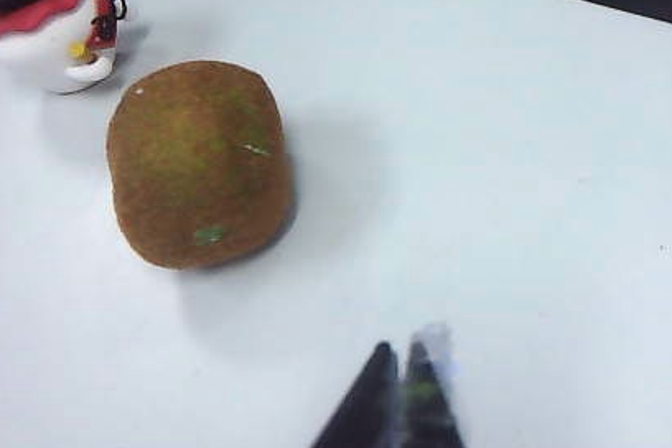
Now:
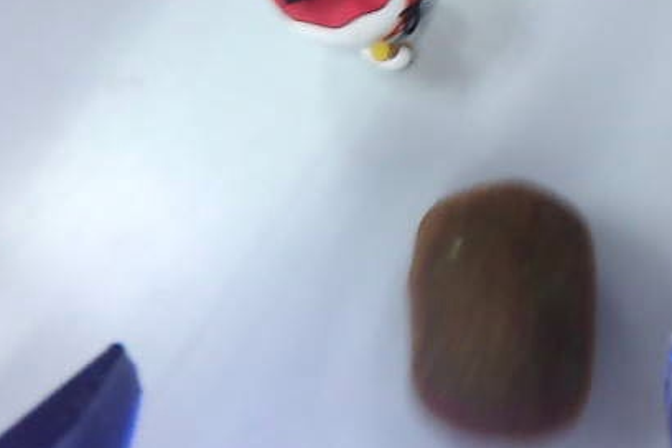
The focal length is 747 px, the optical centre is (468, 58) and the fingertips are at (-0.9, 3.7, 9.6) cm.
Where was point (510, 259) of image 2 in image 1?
[189, 84]
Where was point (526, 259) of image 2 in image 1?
[204, 80]
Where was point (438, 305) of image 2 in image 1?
[129, 126]
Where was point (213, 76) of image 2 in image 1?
out of view
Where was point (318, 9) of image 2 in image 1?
[13, 19]
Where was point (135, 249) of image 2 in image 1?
out of view
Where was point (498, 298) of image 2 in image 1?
[179, 104]
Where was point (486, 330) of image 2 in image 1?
[171, 120]
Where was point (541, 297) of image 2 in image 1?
[219, 97]
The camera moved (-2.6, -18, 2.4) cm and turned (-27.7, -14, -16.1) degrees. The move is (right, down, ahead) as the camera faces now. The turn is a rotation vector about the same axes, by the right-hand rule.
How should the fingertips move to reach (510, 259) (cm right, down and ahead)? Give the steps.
Same point in image 1: (189, 84)
Lens distortion: small
Corrected for the turn = (189, 84) rotated by (27.7, 14, 16.1) degrees = (420, -350)
Shift in y = -350 - 259 = -609 px
Pixels from centre = -350 - 58 = -408 px
Depth = (focal length * move down - pixels from centre * move ahead) / shift = (747 * (-18) - (-408) * 2.4) / (-609) = (-13446 - (-979.2)) / (-609) = -12466.8 / (-609) = 20.5 cm
Right of the camera = (x - centre x) * depth / focal length = (510 - 468) * 20.5 / 747 = 1.2 cm
Down from the camera = (y - centre y) * depth / focal length = (259 - 58) * 20.5 / 747 = 5.5 cm
Offset = (right, down, depth) - fingertips = (1.2, 5.5, 20.5) - (-0.9, 3.7, 9.6) = (2.1, 1.8, 10.9) cm
Between the fingers? no
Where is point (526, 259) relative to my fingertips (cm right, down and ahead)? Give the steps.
Same point in image 1: (204, 80)
Lens distortion: small
Corrected for the turn = (204, 80) rotated by (27.7, 14, 16.1) degrees = (436, -351)
Shift in y = -351 - 259 = -610 px
Pixels from centre = -351 - 58 = -409 px
Depth = (focal length * move down - pixels from centre * move ahead) / shift = (747 * (-18) - (-409) * 2.4) / (-610) = (-13446 - (-981.6)) / (-610) = -12464.4 / (-610) = 20.4 cm
Right of the camera = (x - centre x) * depth / focal length = (526 - 468) * 20.4 / 747 = 1.6 cm
Down from the camera = (y - centre y) * depth / focal length = (259 - 58) * 20.4 / 747 = 5.5 cm
Offset = (right, down, depth) - fingertips = (1.6, 5.5, 20.4) - (-0.9, 3.7, 9.6) = (2.5, 1.8, 10.8) cm
Between the fingers? no
